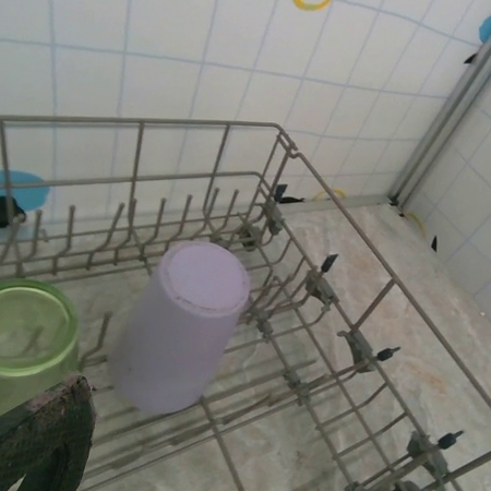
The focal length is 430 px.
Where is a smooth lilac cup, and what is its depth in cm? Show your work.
Position in the image: (165, 358)
Edges: (136, 305), (223, 351)
Size in pixels = √((223 − 136)² + (351 − 305)²) = 98 px
Actual size ≈ 6.7 cm
Depth = focal length × actual size ÷ size in pixels = 430 × 6.7 ÷ 98 = 29.4 cm
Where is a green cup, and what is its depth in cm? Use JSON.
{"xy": [12, 346], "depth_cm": 24.9}
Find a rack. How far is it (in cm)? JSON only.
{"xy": [90, 251], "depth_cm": 46.1}
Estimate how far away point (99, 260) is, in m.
0.459
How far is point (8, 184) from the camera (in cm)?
38.1
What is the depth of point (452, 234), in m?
0.757
